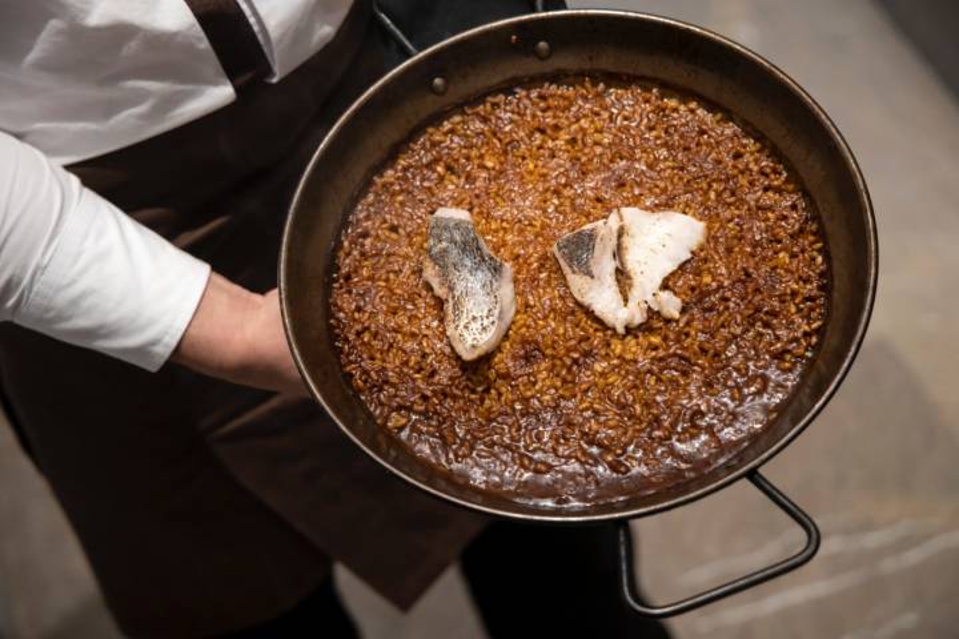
Quick one: depth of the pan handle seen at (733, 585)? [millimetres]
approximately 774 mm
How far away from the viewer does the metal paella pan sit? [millimetres]
approximately 852 mm
Tell me how far into the scene the white fish piece seen at (468, 284) sits, measured from the camera. [millimetres]
approximately 787 mm
